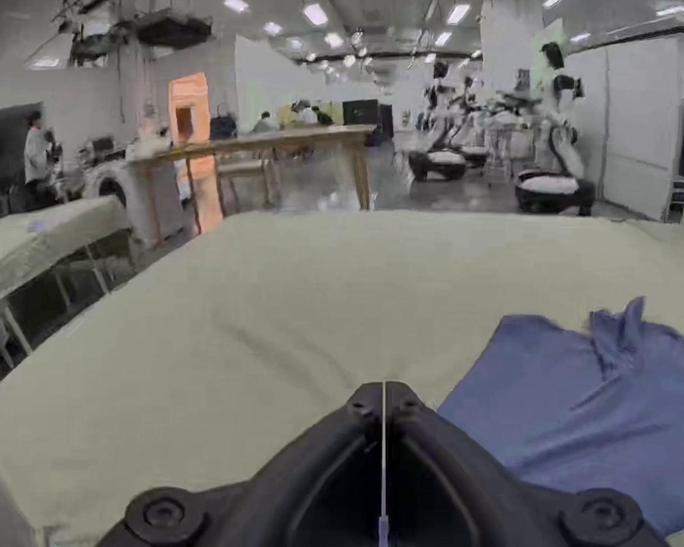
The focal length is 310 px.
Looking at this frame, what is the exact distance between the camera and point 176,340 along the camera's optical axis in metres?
0.504

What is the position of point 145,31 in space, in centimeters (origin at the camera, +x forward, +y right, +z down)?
(414.5, -406.5, -452.4)

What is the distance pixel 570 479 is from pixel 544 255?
2.005ft

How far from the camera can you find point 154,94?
5973mm

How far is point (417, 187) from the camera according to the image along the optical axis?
350.0cm

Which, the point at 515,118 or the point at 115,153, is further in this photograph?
the point at 515,118

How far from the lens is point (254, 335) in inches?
20.04

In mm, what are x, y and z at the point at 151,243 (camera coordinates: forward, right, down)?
(2221, -1521, -210)

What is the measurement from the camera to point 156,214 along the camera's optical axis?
218.1 centimetres

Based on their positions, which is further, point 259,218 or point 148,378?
point 259,218

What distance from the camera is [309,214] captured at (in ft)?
3.729

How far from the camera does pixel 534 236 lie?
0.802 meters

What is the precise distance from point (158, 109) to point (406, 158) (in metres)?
6.374

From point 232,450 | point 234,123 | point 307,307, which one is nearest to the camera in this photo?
point 232,450

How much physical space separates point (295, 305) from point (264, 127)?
6325mm

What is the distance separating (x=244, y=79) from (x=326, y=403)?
293.84 inches

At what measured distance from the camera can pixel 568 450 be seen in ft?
0.799

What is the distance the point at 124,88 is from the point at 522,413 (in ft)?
27.953

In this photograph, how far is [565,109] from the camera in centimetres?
176.7

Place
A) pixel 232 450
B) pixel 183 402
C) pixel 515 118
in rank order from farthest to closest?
1. pixel 515 118
2. pixel 183 402
3. pixel 232 450

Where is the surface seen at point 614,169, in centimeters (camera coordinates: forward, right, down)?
(228.7, 280.1, -104.8)

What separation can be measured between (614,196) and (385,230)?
3136 mm

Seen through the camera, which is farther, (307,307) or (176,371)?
(307,307)
